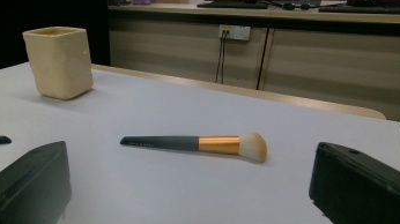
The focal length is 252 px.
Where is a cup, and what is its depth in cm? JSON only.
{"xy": [60, 60], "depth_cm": 39.8}
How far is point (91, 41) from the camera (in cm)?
134.8
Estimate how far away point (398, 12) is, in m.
1.11
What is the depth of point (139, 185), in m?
0.25
